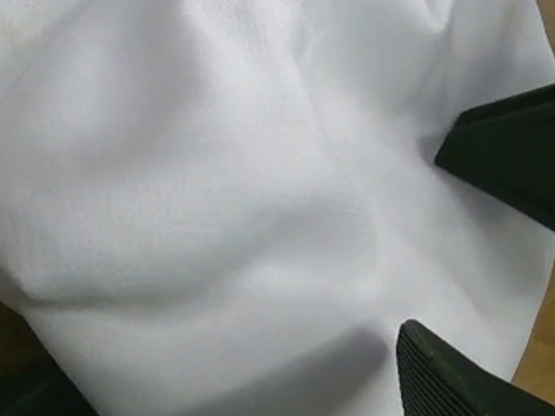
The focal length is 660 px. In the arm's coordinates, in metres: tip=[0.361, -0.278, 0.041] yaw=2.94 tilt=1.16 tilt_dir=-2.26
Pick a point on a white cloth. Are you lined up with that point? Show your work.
White cloth: pixel (156, 92)
Going straight down, the gripper lands at: (253, 337)
Gap right in the picture ≈ -0.042 m
Gap up in the picture ≈ 0.042 m
Picture right, in the arm's axes = (cos(yaw), sin(yaw)) = (cos(2.94), sin(2.94)) = (-0.980, 0.200)
Picture up, in the arm's axes = (-sin(yaw), cos(yaw)) = (-0.200, -0.980)
Move = gap right * picture right + gap up * picture up = -0.042 * (-0.980, 0.200) + 0.042 * (-0.200, -0.980) = (0.033, -0.050) m
Goal = tip + move = (0.361, -0.278) + (0.033, -0.050) = (0.394, -0.328) m
Length of the move = sqrt(0.033^2 + (-0.050)^2) = 0.060 m
Lined up (within 0.02 m)? 0.060 >= 0.02, so no
